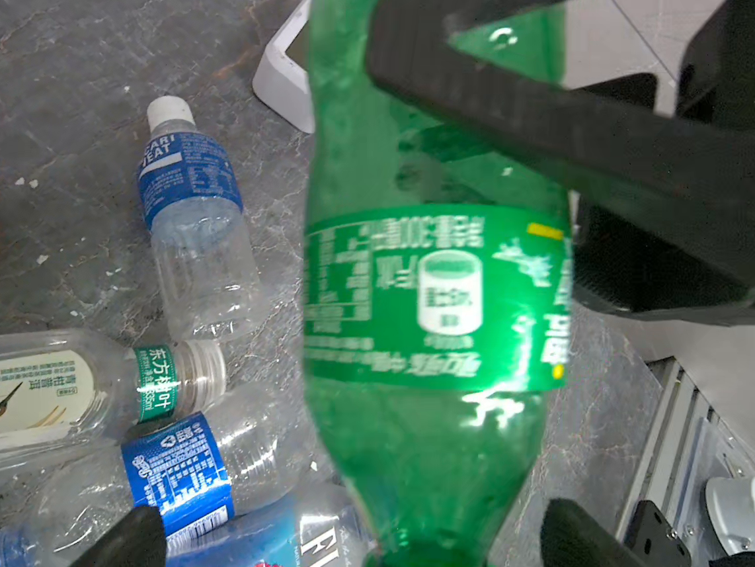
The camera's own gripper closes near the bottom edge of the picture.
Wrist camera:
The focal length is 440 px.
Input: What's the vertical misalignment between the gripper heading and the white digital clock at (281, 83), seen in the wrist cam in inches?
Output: 2.3 up
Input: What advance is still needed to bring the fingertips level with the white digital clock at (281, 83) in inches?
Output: 14.3
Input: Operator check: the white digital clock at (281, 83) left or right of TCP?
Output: left
